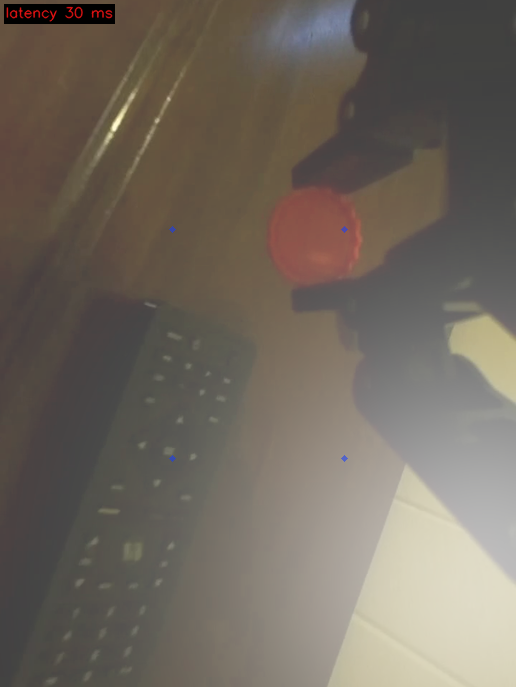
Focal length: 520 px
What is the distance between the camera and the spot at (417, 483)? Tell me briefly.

I'd estimate 34.8 centimeters.

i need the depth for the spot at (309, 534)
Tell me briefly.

It's about 30.4 centimeters away.

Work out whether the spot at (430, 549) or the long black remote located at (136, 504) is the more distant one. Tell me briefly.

Looks like the spot at (430, 549).

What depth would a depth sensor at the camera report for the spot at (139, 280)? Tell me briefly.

About 20.9 centimeters.

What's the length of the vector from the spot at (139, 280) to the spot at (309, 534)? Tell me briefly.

It's about 18.2 centimeters.

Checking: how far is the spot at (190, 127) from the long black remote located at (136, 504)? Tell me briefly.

That's roughly 15.0 centimeters.

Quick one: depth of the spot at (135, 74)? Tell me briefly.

Maybe 20.1 centimeters.

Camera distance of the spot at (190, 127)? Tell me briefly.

21.5 centimeters from the camera.

